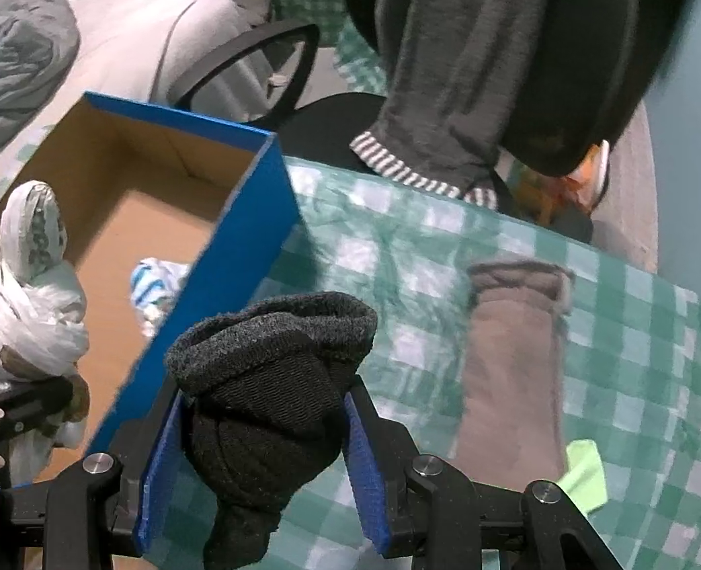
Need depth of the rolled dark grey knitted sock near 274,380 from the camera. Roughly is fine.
10 centimeters.

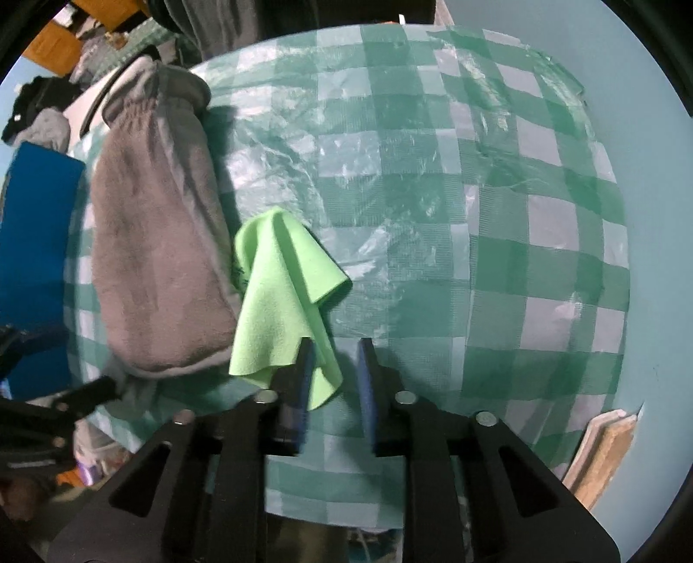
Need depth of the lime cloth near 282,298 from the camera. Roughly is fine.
12 centimeters.

